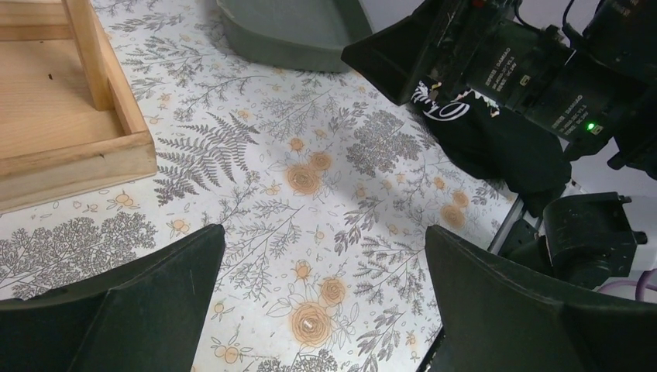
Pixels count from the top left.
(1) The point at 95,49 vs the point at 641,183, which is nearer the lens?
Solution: the point at 95,49
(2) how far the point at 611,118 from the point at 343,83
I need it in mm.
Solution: 395mm
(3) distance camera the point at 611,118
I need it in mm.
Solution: 225mm
